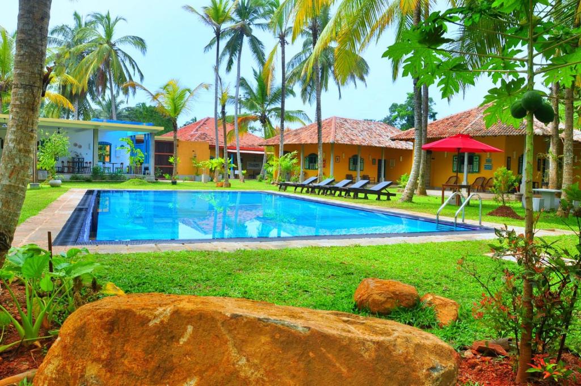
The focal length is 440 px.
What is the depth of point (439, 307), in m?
3.291
